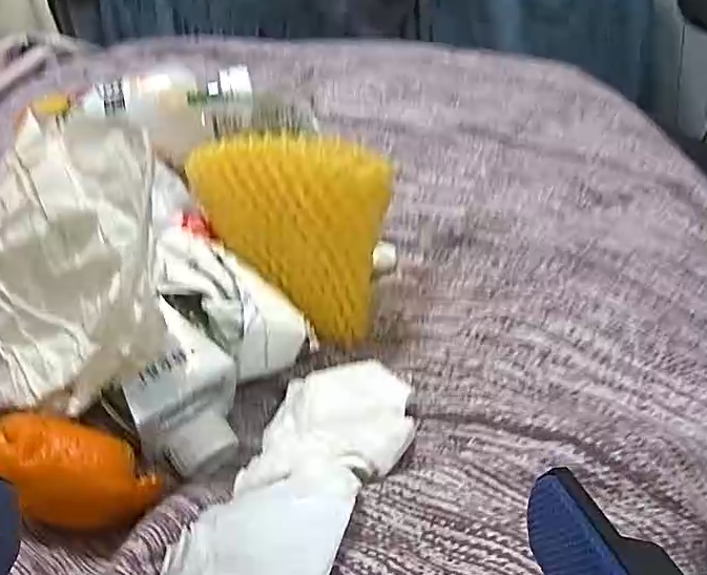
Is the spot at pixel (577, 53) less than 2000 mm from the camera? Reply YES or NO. YES
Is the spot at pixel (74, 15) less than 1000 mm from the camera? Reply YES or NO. NO
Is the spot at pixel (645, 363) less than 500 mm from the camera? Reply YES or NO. YES
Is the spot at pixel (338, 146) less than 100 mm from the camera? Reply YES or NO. NO
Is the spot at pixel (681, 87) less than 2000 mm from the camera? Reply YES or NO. YES
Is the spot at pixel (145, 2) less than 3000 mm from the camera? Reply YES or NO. YES
